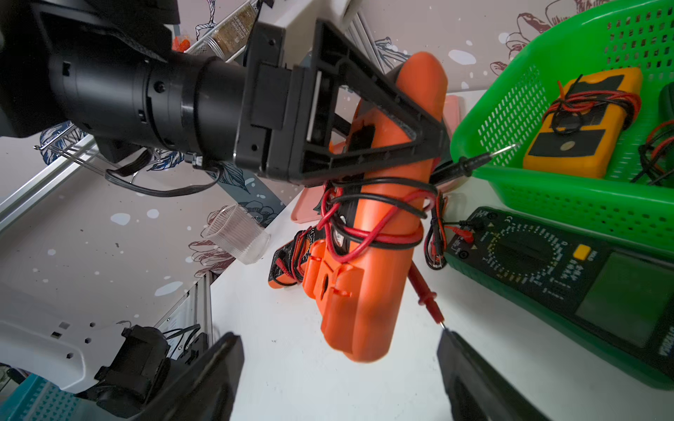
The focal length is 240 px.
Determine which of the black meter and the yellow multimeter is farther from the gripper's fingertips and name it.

yellow multimeter

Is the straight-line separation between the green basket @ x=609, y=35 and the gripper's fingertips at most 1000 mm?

Yep

